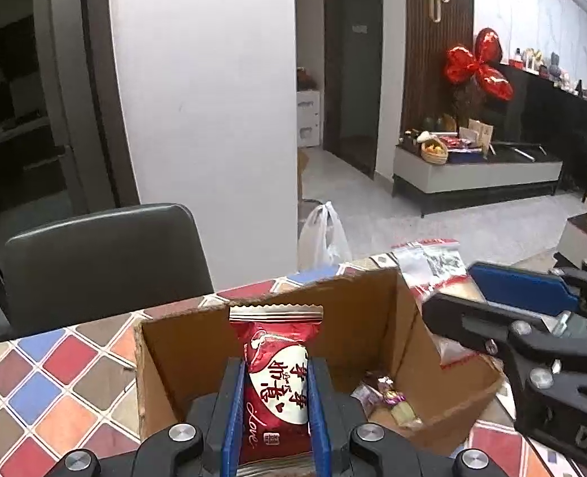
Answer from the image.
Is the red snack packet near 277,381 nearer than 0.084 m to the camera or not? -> no
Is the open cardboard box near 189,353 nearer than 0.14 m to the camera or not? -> no
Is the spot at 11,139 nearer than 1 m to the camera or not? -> no
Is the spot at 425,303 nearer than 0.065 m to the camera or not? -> no
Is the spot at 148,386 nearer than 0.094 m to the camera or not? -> no
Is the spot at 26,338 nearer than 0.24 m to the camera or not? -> no
